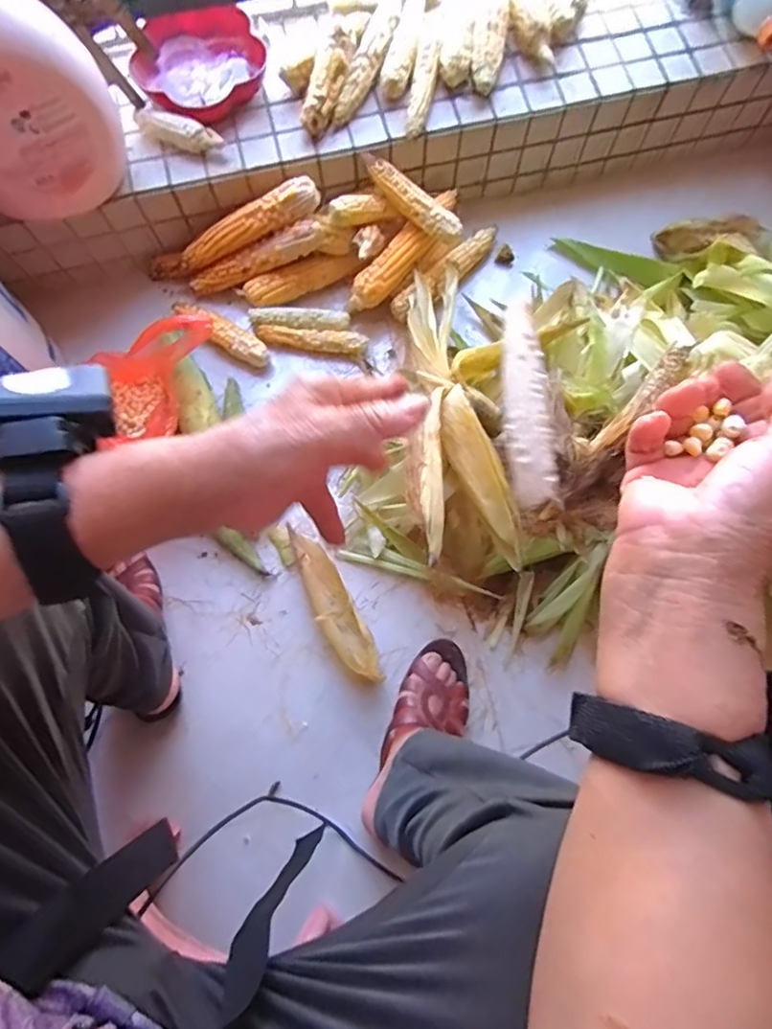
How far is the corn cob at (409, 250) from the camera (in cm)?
79.2
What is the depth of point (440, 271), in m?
0.802
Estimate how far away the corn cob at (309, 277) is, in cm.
80.7
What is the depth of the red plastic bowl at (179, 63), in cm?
74.9
